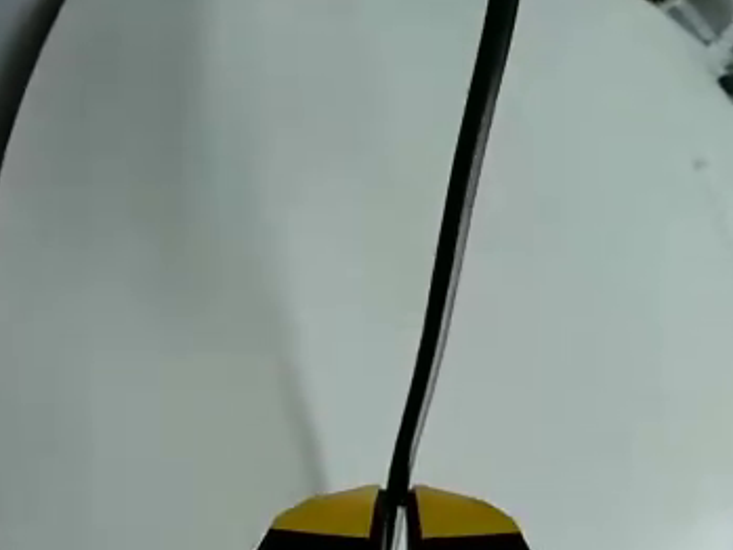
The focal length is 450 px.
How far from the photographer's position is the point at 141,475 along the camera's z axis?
125 millimetres

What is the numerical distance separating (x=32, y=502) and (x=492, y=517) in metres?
0.146

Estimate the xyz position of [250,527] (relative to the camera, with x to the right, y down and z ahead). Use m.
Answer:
(-0.040, 0.087, 0.131)

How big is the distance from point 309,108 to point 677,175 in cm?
34.6

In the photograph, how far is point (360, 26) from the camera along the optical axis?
250mm

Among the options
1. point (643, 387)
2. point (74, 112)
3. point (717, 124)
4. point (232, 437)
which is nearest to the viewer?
point (232, 437)

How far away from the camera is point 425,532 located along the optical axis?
0.267 ft

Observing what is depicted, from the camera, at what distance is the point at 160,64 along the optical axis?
0.190 m

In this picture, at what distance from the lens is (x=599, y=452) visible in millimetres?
191

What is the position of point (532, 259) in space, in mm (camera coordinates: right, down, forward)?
(87, -8, 222)

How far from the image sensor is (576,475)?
181mm

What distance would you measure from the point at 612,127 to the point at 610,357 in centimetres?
21.0

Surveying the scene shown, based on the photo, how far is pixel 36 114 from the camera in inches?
6.17

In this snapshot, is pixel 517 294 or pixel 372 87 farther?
pixel 372 87

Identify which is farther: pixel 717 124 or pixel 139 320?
pixel 717 124

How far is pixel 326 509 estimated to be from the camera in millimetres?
89

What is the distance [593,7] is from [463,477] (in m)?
0.572

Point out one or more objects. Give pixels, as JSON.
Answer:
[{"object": "cable", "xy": [465, 154]}]
